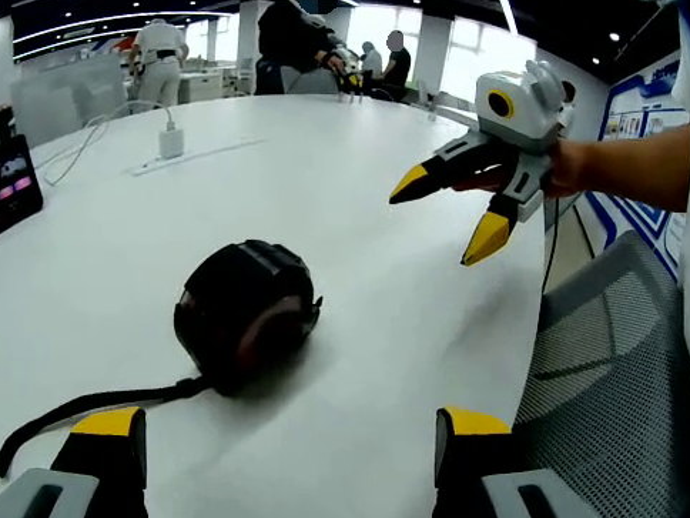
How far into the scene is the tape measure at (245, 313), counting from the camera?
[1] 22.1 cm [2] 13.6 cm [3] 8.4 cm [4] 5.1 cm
[2] 13.6 cm
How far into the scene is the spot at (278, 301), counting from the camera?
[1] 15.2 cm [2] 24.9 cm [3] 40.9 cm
[1] 15.2 cm
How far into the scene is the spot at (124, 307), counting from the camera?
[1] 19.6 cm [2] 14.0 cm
[1] 19.6 cm
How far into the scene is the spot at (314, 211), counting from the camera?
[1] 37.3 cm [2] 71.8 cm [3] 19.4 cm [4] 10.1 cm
[1] 37.3 cm
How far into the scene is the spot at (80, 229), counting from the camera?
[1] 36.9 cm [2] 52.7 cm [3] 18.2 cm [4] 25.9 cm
[4] 25.9 cm
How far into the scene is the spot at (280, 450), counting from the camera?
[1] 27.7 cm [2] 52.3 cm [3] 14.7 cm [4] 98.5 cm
[3] 14.7 cm
